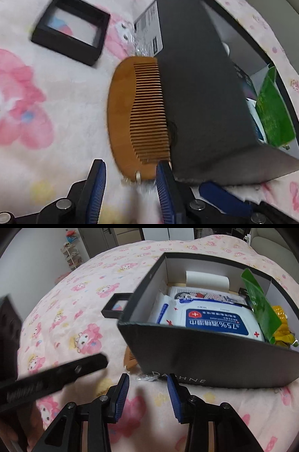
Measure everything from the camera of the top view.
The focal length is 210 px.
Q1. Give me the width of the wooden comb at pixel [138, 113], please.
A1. 5.1 centimetres

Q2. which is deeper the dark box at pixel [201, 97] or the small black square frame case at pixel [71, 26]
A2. The small black square frame case

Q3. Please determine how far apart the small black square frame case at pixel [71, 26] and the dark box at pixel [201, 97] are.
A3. 14.6 centimetres

